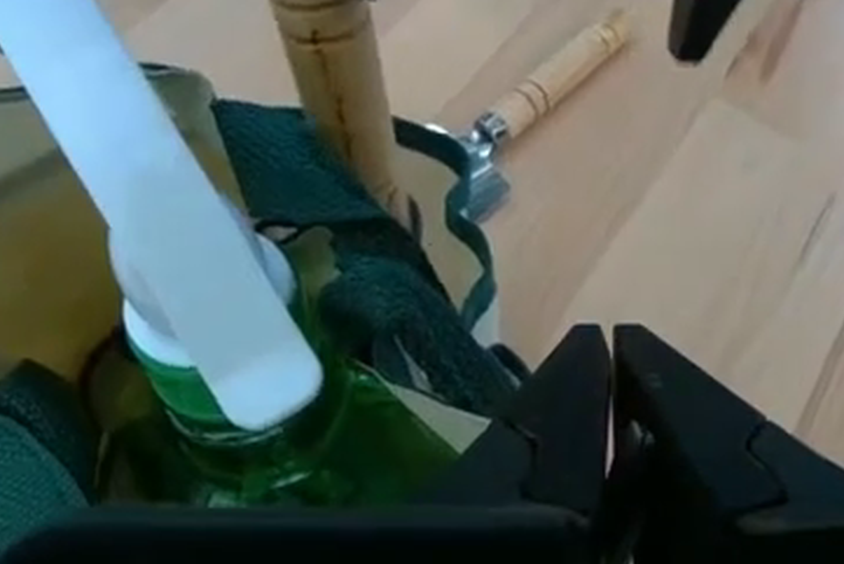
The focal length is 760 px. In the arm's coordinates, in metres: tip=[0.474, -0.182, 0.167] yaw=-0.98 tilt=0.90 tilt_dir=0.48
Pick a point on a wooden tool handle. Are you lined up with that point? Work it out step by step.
Wooden tool handle: pixel (314, 19)
Going straight down, the gripper lands at: (495, 540)
Offset right in the picture ≈ -0.048 m
Offset up in the picture ≈ 0.051 m
Picture right, in the arm's axes = (cos(yaw), sin(yaw)) = (cos(-0.98), sin(-0.98)) = (0.557, -0.830)
Picture up, in the arm's axes = (-sin(yaw), cos(yaw)) = (0.830, 0.557)
Move = offset right · picture right + offset up · picture up = -0.048 · (0.557, -0.830) + 0.051 · (0.830, 0.557) = (0.016, 0.068) m
Goal = tip + move = (0.474, -0.182) + (0.016, 0.068) = (0.490, -0.114) m
Length of the move = √(0.016² + 0.068²) = 0.070 m
Lined up (within 0.02 m)? 0.070 ≥ 0.02, so no
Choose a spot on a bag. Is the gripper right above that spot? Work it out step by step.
Bag: pixel (305, 160)
Going straight down, the gripper lands at: (495, 540)
Offset right in the picture ≈ -0.050 m
Offset up in the picture ≈ 0.043 m
Picture right, in the arm's axes = (cos(yaw), sin(yaw)) = (cos(-0.98), sin(-0.98)) = (0.557, -0.830)
Picture up, in the arm's axes = (-sin(yaw), cos(yaw)) = (0.830, 0.557)
Move = offset right · picture right + offset up · picture up = -0.050 · (0.557, -0.830) + 0.043 · (0.830, 0.557) = (0.008, 0.065) m
Goal = tip + move = (0.474, -0.182) + (0.008, 0.065) = (0.482, -0.117) m
Length of the move = √(0.008² + 0.065²) = 0.065 m
Lined up (within 0.02 m)? 0.065 ≥ 0.02, so no
